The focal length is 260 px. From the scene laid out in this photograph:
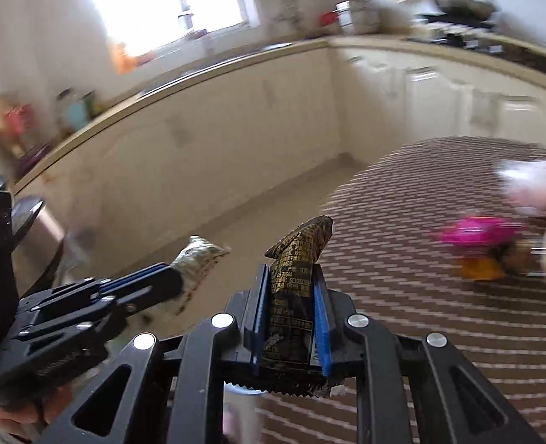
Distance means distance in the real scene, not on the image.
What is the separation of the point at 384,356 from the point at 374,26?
1711 millimetres

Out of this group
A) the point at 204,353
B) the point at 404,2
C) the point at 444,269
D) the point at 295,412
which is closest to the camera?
the point at 204,353

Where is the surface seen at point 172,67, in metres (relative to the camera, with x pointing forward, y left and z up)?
(1.268, 0.617, 0.911)

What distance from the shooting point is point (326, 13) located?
4.356 feet

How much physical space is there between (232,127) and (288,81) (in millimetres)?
354

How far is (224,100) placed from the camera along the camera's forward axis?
1028 mm

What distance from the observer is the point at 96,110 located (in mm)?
1136

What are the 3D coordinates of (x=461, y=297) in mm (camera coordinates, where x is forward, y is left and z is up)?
(154, -144, -60)

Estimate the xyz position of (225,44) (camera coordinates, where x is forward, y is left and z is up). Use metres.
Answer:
(1.342, 0.316, 1.113)

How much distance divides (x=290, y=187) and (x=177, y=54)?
1.079 metres

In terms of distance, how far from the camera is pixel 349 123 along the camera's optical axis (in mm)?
1324

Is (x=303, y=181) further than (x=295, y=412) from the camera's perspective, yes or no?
Yes

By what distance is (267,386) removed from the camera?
0.261ft

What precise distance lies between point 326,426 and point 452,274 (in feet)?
0.493

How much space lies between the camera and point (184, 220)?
49.50 inches

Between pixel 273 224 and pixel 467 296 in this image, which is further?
pixel 273 224

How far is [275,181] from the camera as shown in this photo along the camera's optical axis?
54.94 inches

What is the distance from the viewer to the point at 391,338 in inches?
2.76

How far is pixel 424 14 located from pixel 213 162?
46.33 inches

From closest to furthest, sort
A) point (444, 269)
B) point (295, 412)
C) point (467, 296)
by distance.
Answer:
point (295, 412)
point (467, 296)
point (444, 269)

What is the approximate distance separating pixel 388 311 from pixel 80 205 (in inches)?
44.24

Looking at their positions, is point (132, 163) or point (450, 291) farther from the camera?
point (132, 163)

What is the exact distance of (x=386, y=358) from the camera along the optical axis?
0.061 meters
